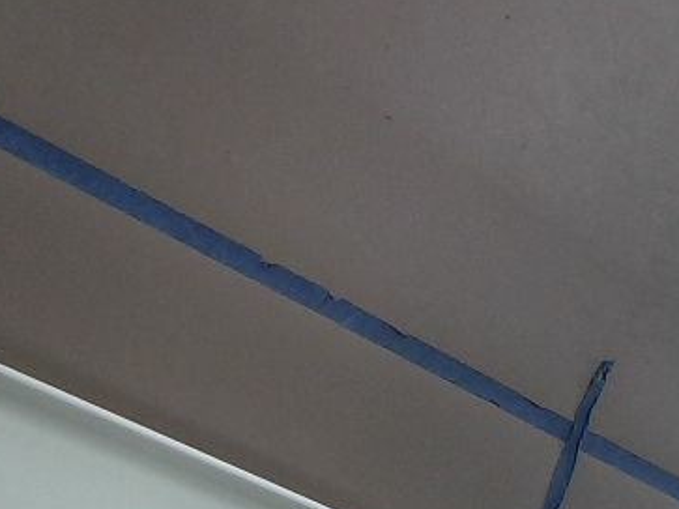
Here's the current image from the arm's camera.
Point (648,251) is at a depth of 16 inches.
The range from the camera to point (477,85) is 15 inches.
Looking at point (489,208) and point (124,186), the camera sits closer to point (124,186).
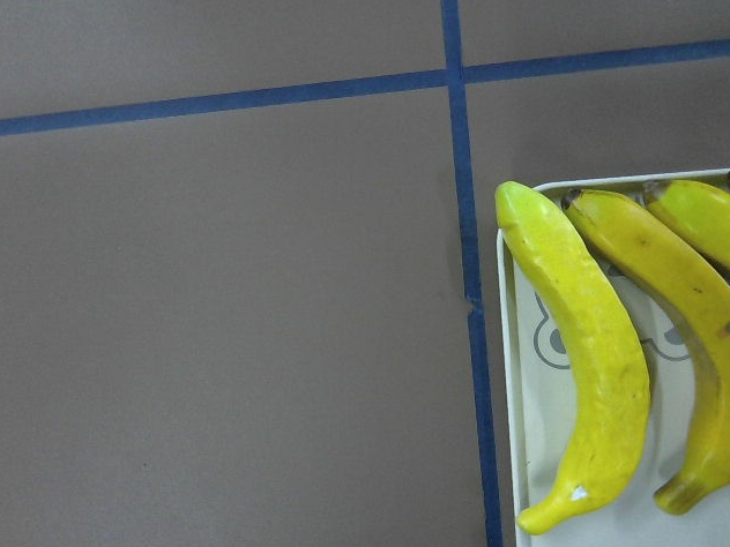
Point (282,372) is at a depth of 13 inches.
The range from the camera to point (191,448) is 13 inches.
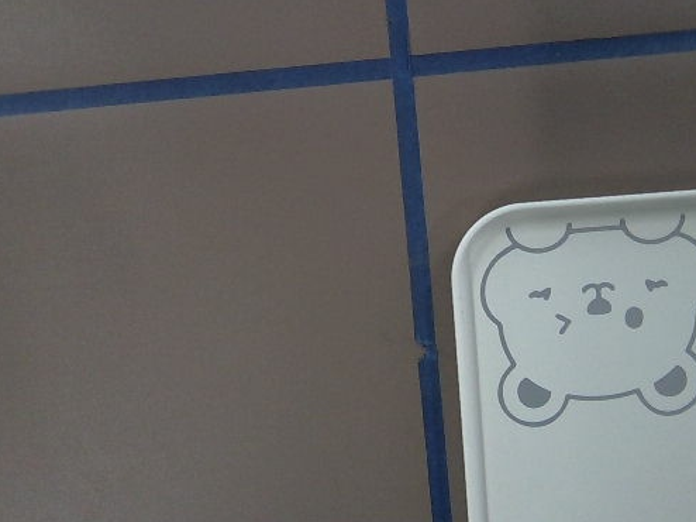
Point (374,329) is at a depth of 13 inches.
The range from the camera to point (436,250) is 13 inches.
